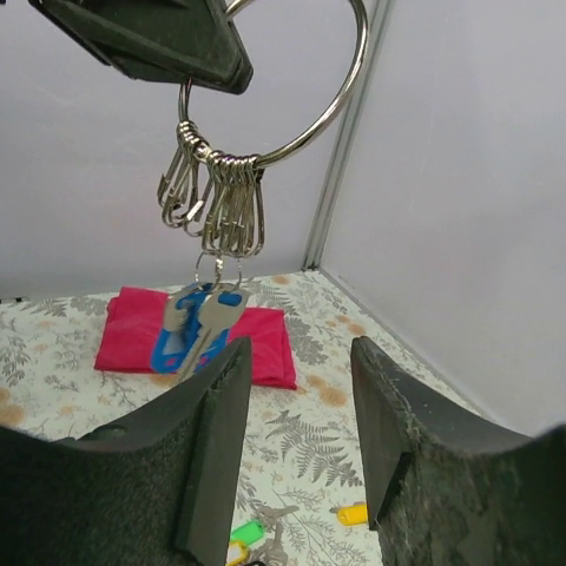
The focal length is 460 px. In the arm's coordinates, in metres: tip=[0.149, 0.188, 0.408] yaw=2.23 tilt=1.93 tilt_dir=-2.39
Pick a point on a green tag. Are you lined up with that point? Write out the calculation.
Green tag: at (249, 533)
Spot straight below the gripper: below the image
Offset right in the image ~ 0.027 m
Offset up in the image ~ 0.194 m
Image right, in the arm's axes = (cos(yaw), sin(yaw)) = (cos(2.23), sin(2.23)) = (-0.612, 0.790)
Image up, in the arm's axes = (-sin(yaw), cos(yaw)) = (-0.790, -0.612)
Move = offset right * image right + offset up * image up = 0.027 * (-0.612, 0.790) + 0.194 * (-0.790, -0.612) = (-0.170, -0.097) m
Goal = tip + move = (0.149, 0.188) + (-0.170, -0.097) = (-0.021, 0.091) m
Length of the move = sqrt((-0.170)**2 + (-0.097)**2) = 0.196 m
Lined up (within 0.02 m)? 0.196 >= 0.02, so no
